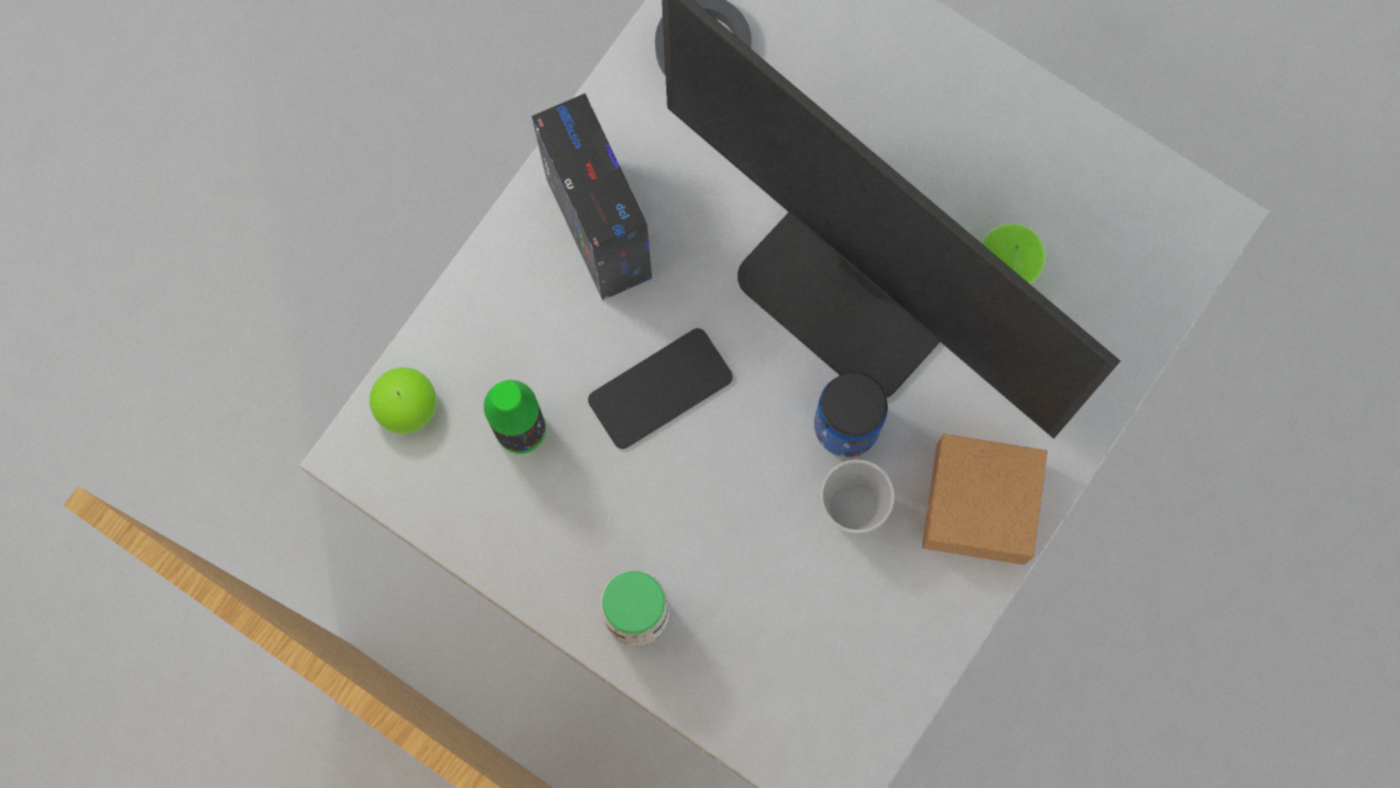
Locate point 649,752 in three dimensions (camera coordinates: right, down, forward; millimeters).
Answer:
(-74, 524, 3063)

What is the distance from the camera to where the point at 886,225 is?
2.012 m

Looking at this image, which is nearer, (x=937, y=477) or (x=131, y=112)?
(x=937, y=477)

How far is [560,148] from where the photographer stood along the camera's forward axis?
2.114 m

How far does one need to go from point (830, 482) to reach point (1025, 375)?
251 mm

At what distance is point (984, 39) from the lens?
2.359 m

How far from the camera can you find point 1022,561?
2210 mm

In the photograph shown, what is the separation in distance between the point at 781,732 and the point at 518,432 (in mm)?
418

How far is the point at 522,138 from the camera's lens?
326.2cm

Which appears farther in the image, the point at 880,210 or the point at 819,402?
the point at 819,402

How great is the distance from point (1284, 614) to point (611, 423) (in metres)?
1.313

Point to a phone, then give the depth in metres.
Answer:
(660, 388), 2.266 metres

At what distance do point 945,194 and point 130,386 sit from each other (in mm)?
1439

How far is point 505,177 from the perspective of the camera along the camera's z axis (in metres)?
3.249

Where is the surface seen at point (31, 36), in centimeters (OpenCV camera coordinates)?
(-105.2, -56.2, 330.0)

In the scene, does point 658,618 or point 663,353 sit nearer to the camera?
point 658,618

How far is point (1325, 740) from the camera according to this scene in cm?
306.5

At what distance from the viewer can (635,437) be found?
225.5 centimetres

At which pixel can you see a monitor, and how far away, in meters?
(868, 241), 2.098 meters
